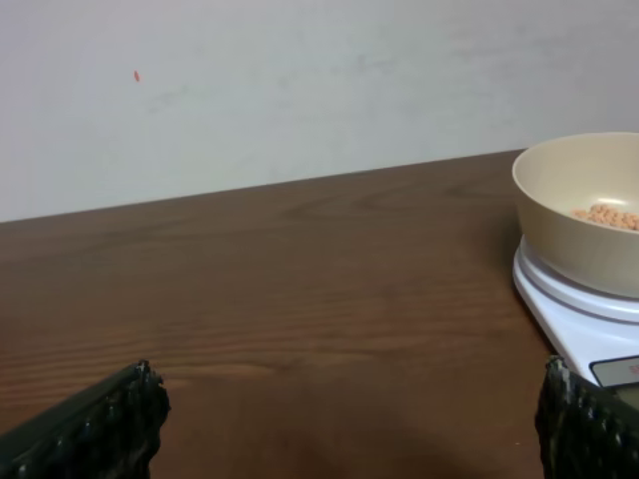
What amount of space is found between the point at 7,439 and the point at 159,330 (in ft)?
1.090

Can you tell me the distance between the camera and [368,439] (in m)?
0.262

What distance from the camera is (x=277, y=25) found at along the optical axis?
516 millimetres

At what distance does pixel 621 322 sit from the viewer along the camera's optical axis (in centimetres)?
27.3

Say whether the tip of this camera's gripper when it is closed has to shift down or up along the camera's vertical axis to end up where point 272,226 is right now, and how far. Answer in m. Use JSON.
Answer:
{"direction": "up", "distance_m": 0.049}

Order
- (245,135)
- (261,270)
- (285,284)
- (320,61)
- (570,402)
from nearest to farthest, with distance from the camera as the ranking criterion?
(570,402)
(285,284)
(261,270)
(320,61)
(245,135)

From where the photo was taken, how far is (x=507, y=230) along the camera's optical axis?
429mm

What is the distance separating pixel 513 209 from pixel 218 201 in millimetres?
373

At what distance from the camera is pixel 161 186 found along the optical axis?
2.019 ft

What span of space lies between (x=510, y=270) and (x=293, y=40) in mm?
367

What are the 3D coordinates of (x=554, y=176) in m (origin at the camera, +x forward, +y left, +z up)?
(0.358, -0.204, 0.055)

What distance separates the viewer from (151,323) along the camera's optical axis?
391 millimetres

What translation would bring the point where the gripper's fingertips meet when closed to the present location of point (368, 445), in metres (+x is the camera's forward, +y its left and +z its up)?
(0.163, -0.022, -0.090)

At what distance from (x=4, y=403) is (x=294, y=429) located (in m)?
0.225

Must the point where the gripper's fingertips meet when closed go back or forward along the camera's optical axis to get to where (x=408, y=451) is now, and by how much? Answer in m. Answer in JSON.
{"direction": "forward", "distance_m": 0.156}

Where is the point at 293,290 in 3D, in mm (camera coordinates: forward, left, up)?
(399, 23, -47)

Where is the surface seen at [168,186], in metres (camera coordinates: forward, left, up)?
(0.616, 0.208, 0.073)

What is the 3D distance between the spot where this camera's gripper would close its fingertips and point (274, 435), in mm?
204

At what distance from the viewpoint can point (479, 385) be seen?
280 mm

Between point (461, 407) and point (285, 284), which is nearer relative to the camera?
point (461, 407)

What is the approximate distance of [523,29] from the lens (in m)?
0.521

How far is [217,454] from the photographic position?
0.888 feet

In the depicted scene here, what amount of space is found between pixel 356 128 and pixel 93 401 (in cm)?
53.8

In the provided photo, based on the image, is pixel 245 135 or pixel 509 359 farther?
pixel 245 135

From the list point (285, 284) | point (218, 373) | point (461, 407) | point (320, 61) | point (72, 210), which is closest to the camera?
point (461, 407)

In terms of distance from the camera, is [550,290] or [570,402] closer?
[570,402]

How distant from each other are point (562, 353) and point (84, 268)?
1.554ft
